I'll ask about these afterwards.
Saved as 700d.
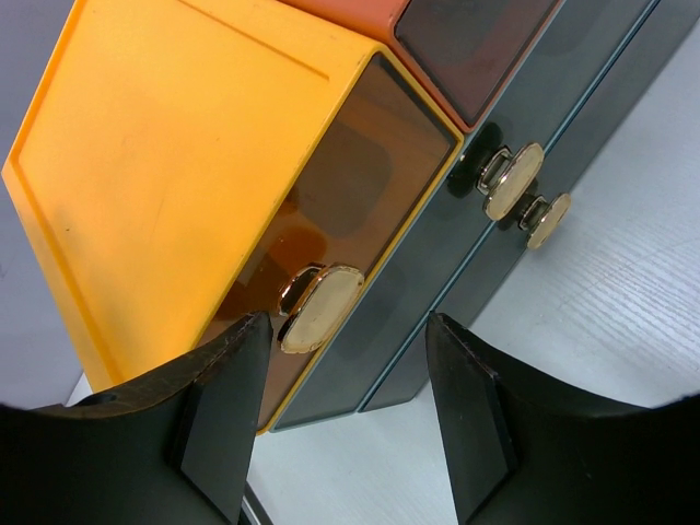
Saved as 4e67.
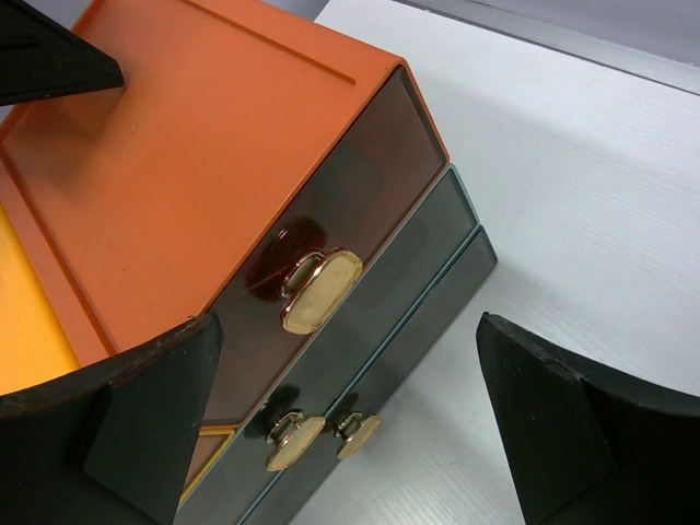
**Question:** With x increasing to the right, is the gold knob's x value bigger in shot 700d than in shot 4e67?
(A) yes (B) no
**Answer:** A

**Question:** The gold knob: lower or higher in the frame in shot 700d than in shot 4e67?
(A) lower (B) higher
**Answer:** B

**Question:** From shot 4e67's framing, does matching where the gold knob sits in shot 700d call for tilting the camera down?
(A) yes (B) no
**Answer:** A

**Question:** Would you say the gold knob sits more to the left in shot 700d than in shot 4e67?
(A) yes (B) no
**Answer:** B

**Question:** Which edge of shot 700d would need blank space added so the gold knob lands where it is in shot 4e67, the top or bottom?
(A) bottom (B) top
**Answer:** B

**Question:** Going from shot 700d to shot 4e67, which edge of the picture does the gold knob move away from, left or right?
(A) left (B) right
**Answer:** B

